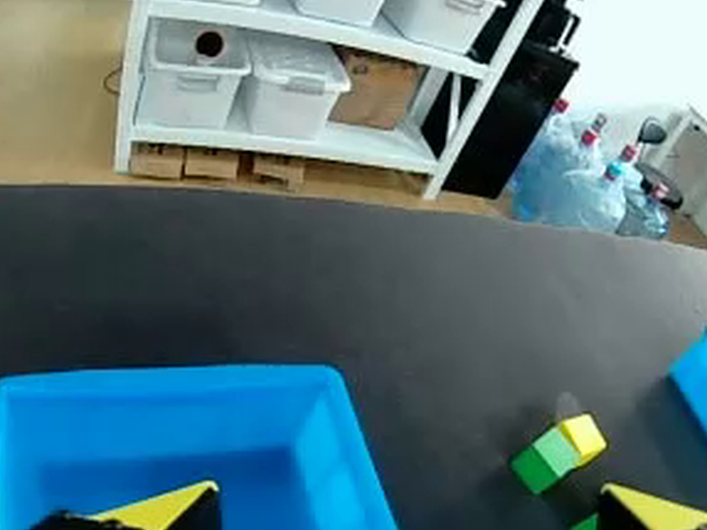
Range to the spot at pixel (488, 156) (centimetres)?
187.7
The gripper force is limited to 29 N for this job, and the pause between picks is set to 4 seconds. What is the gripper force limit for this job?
29 N
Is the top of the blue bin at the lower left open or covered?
The top of the blue bin is open.
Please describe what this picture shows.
The picture shows a dark tabletop with a blue bin and small green and yellow blocks, with yellow-tipped gripper parts at the lower edge and a white shelf of storage containers and several large clear bottles in the background.
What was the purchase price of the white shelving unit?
The purchase price of the shelving unit cannot be determined from the photo.
